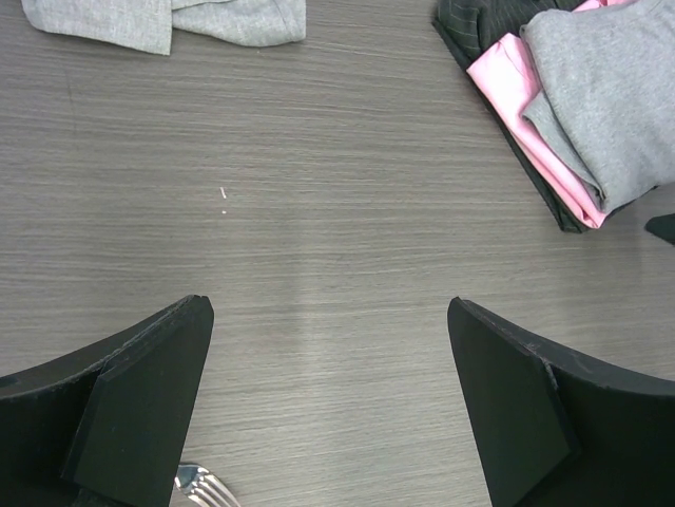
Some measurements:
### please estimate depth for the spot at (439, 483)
The camera is 37.2 cm from the spot at (439, 483).

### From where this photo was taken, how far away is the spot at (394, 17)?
Maybe 44.4 cm.

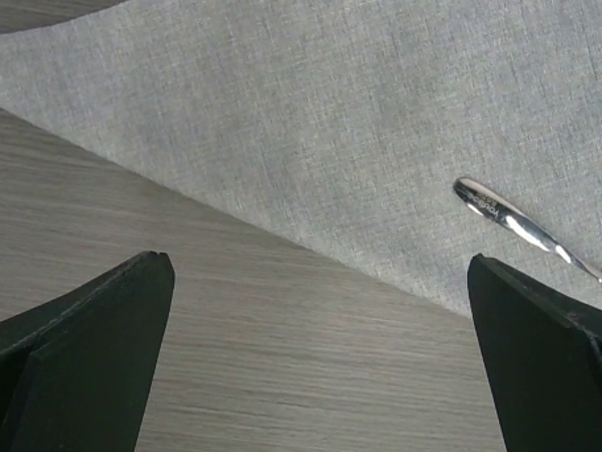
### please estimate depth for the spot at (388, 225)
The camera is 28.8 cm from the spot at (388, 225).

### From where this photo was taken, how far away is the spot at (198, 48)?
Maybe 27.7 cm.

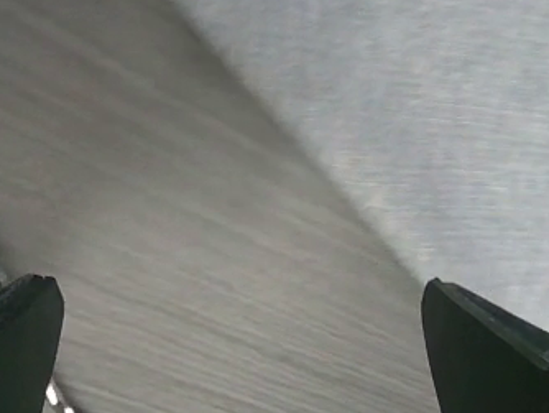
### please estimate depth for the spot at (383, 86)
The camera is 24.2 cm from the spot at (383, 86).

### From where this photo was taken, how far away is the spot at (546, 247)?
Maybe 28.9 cm.

